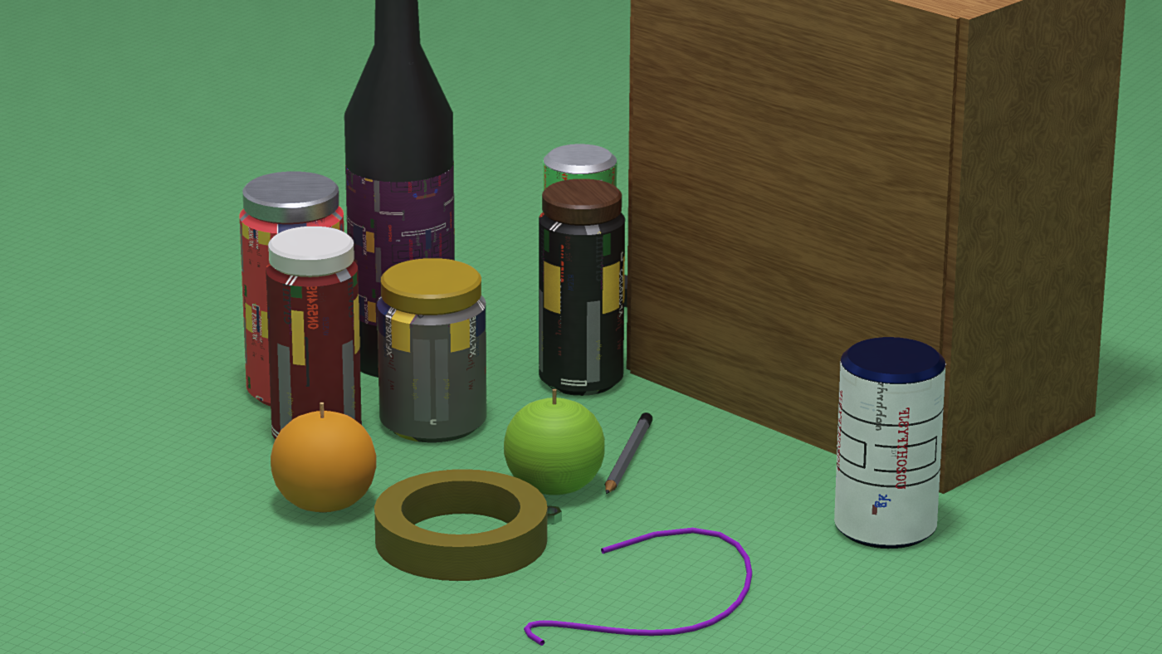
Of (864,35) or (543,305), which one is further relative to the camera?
(543,305)

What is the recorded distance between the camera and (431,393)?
2212mm

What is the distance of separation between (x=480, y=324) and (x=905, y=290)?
0.958 ft

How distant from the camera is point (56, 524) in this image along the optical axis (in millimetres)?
2119

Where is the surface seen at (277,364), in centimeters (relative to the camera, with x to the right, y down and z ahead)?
(-20.3, 2.5, 219.4)

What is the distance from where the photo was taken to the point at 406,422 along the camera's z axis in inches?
87.58

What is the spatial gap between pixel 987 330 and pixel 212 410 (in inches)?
21.30

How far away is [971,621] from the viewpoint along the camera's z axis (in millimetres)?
2005

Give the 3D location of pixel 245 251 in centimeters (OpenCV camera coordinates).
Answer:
(-23.0, -5.1, 224.6)

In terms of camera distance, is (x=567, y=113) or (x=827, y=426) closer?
(x=827, y=426)

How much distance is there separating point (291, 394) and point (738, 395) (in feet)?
1.020

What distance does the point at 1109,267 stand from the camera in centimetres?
252.4

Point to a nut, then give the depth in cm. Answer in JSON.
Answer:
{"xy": [554, 514], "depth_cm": 211.9}

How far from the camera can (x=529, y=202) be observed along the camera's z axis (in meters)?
2.646

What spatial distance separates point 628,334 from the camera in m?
2.334

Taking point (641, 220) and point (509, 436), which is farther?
point (641, 220)

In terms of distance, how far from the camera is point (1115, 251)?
8.383ft

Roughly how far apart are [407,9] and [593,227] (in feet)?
0.642
